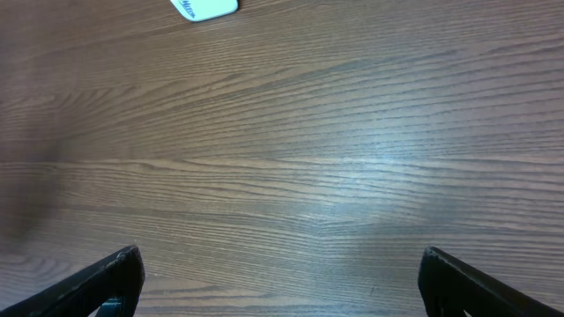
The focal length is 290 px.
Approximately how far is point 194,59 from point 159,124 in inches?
4.38

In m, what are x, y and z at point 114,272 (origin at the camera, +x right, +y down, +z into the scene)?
(-0.046, 0.032, 0.079)

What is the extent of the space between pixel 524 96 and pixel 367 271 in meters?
0.243

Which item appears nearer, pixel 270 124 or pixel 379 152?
pixel 379 152

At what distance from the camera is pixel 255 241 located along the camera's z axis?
35.7cm

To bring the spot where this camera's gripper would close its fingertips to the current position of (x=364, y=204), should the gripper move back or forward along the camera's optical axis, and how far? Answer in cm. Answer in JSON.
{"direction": "forward", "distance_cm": 22.7}

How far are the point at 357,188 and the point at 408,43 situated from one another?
18.0cm

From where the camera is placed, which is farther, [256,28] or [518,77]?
[256,28]

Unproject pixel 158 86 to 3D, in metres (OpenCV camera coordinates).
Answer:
(-0.187, -0.109, 0.440)

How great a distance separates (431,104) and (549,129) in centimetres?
10.8

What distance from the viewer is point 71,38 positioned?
0.522 metres

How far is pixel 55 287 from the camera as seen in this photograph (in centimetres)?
6.6

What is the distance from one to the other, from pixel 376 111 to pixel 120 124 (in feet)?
1.271

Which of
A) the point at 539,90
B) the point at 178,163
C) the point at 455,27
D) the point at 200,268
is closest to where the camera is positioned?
the point at 539,90

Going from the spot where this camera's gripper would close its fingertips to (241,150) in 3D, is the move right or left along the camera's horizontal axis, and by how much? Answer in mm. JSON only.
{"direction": "left", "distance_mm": 50}

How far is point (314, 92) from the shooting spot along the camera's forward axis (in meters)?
0.359

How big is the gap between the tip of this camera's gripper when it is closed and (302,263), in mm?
258

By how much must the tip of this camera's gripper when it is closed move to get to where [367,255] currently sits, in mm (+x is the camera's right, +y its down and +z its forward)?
(97, 74, 219)

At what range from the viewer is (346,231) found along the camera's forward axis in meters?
0.324

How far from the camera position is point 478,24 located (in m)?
0.310

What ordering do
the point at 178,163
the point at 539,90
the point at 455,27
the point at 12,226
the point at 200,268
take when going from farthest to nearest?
the point at 12,226
the point at 178,163
the point at 200,268
the point at 455,27
the point at 539,90

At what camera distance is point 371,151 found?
1.076ft

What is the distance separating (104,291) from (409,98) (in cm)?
33.0

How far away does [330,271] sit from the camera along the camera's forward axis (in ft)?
1.061

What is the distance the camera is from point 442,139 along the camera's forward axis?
30.6 cm

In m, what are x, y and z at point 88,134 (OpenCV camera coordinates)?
(-0.319, -0.039, 0.474)

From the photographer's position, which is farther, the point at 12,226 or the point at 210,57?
the point at 12,226
